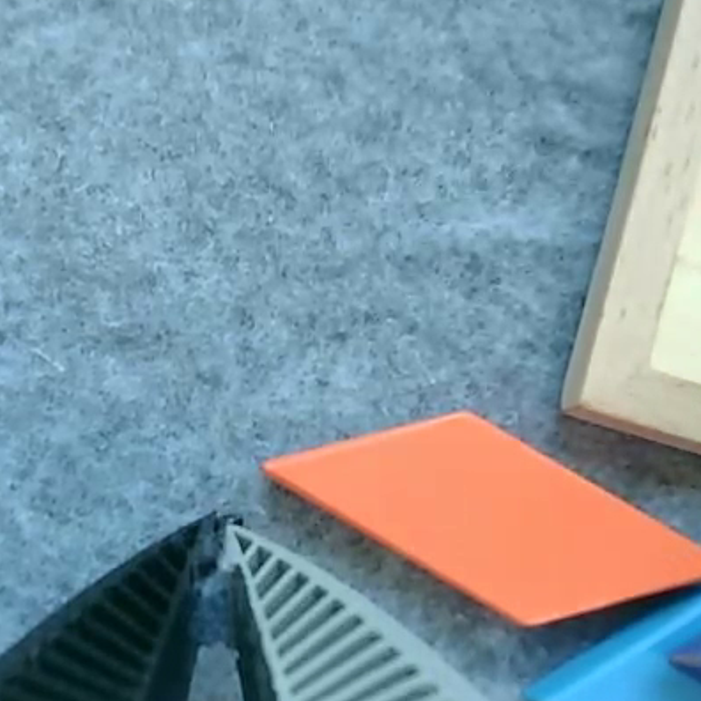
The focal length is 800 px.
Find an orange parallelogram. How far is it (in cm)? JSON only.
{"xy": [448, 491], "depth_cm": 12.4}
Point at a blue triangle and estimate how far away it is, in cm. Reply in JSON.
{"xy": [625, 685], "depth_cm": 12.2}
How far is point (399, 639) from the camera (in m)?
0.095
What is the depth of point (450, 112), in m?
0.138
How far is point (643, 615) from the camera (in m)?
0.131
